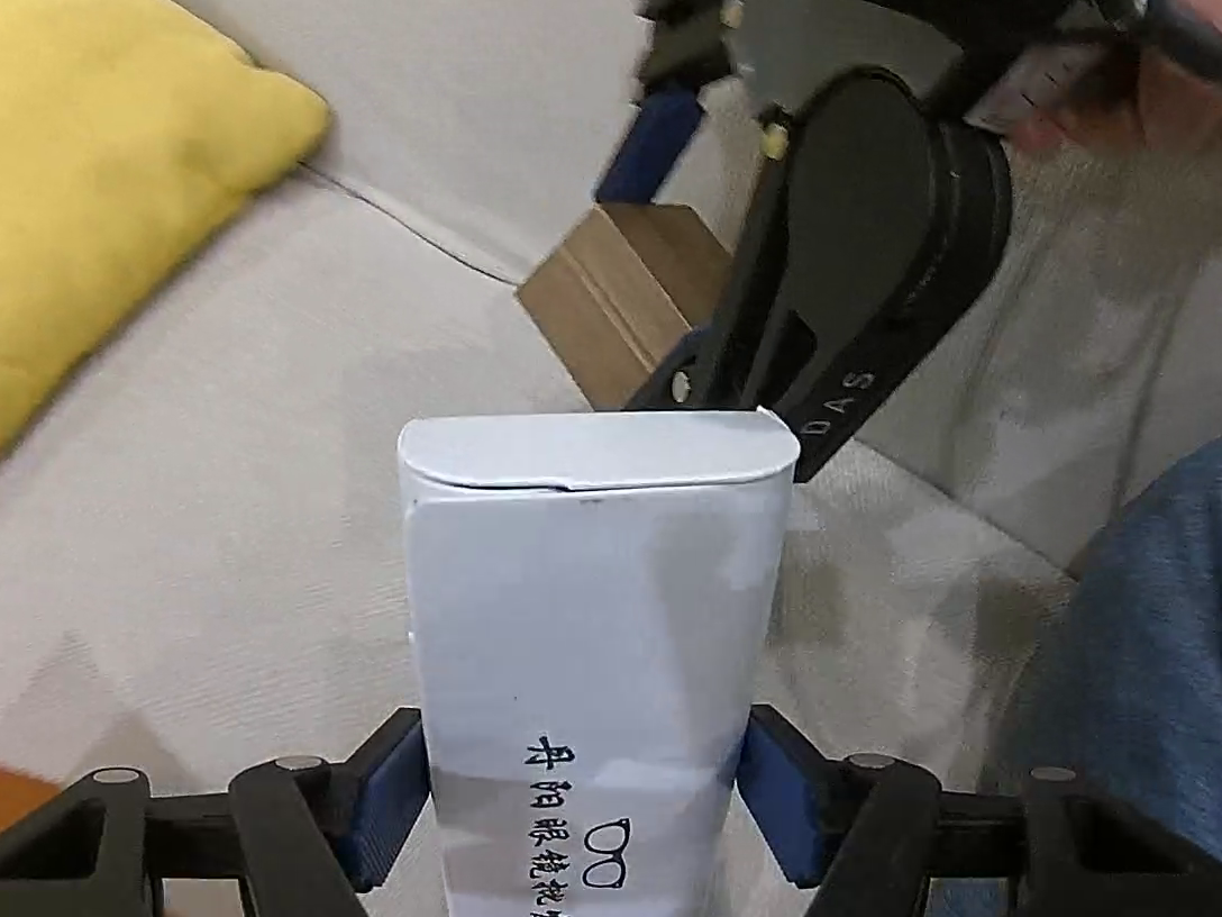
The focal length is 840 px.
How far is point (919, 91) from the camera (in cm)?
11.5
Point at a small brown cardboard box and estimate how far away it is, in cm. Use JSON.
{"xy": [637, 274], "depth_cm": 23.6}
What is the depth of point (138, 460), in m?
0.345
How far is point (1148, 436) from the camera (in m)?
0.251
